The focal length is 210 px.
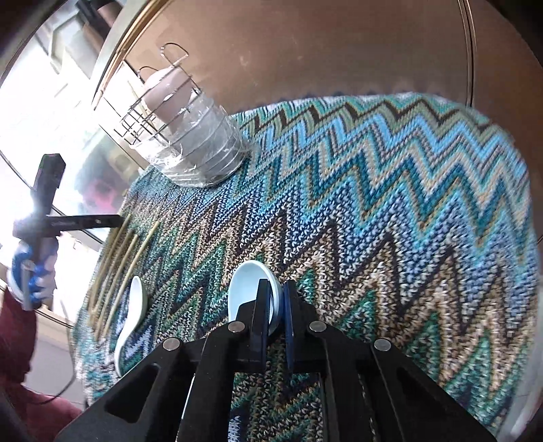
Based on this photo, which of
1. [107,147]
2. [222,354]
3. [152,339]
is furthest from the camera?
[107,147]

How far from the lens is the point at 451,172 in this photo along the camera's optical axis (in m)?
0.10

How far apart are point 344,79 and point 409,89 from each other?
8.4 cm

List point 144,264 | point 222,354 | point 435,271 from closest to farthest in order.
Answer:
point 222,354, point 435,271, point 144,264

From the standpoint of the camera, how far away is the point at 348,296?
0.363 ft

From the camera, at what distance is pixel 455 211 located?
0.303ft

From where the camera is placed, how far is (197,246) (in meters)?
0.19

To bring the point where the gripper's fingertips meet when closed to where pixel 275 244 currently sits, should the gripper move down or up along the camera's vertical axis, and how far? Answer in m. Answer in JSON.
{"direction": "up", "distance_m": 0.027}

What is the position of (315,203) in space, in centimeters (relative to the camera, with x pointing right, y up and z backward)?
(2.9, 2.1, -15.2)

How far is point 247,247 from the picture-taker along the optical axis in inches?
6.38

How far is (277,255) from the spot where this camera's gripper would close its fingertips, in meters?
0.03

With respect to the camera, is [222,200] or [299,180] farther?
[222,200]

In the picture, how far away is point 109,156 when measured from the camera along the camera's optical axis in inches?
57.75

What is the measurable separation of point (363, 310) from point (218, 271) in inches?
4.47

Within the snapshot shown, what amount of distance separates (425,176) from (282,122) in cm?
18.0

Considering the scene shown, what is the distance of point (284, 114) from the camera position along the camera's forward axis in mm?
240

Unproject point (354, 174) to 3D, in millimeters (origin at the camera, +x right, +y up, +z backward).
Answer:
(58, 43, -145)

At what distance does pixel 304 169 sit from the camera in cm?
17.2

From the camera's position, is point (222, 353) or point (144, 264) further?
point (144, 264)

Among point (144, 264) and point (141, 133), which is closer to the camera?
point (141, 133)

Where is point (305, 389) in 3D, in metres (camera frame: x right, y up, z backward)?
(0.016, -0.088, -0.092)

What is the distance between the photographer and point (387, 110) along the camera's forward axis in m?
0.16

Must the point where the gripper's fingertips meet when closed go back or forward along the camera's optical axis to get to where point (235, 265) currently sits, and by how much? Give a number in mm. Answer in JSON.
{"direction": "forward", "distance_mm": 30}

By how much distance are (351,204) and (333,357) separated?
0.10m

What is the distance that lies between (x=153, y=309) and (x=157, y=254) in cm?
6.7

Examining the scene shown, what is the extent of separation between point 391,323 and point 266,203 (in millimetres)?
132

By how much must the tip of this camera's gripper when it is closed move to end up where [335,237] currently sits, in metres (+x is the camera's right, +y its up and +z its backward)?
(0.037, 0.033, -0.003)
